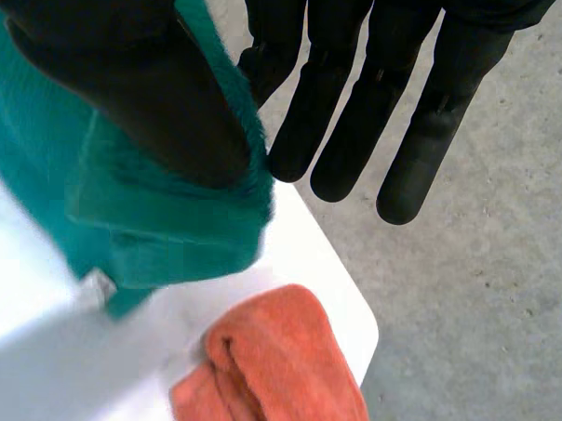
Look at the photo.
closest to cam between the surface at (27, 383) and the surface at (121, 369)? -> the surface at (27, 383)
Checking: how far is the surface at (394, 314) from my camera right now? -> 69.4 cm
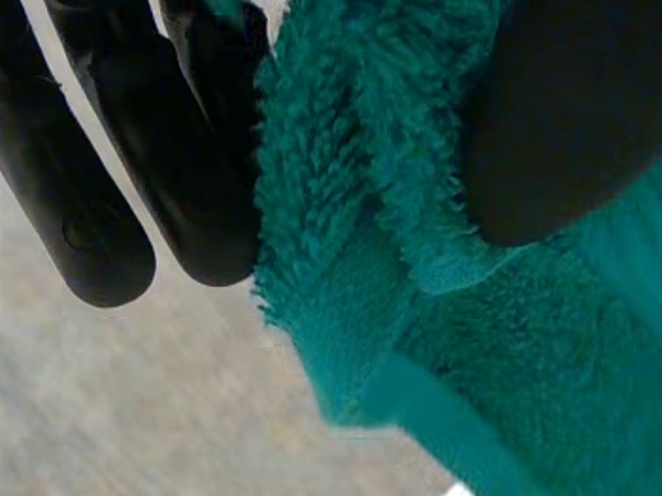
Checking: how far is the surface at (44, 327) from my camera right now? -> 66.0 cm
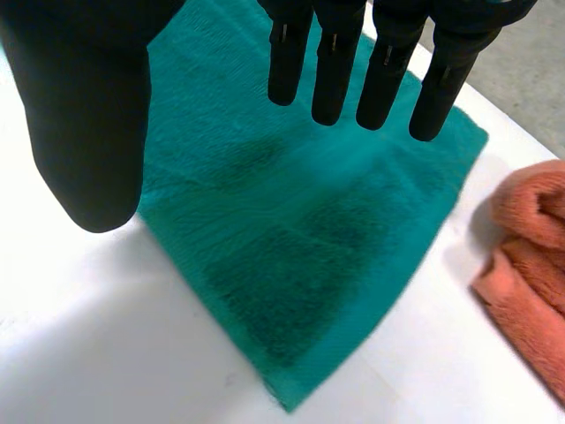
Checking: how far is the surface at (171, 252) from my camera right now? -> 14.1 cm
